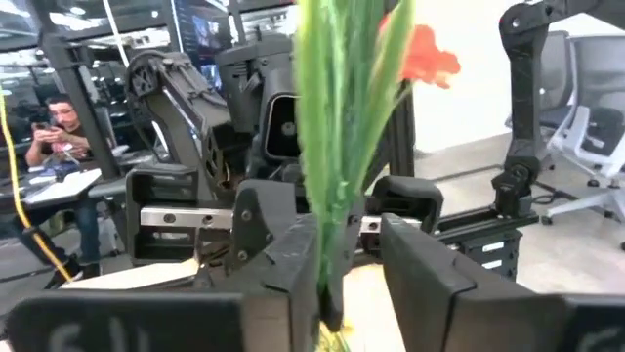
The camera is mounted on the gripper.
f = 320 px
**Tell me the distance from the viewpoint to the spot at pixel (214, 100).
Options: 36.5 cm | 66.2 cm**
36.5 cm

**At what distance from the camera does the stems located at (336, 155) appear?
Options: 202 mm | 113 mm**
113 mm

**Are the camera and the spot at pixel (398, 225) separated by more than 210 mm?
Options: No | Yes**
No

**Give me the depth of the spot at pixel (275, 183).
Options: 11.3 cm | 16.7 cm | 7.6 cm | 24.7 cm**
16.7 cm

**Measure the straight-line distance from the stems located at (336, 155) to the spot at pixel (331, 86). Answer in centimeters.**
2.4 cm

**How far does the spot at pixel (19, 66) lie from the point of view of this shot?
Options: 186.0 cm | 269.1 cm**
269.1 cm

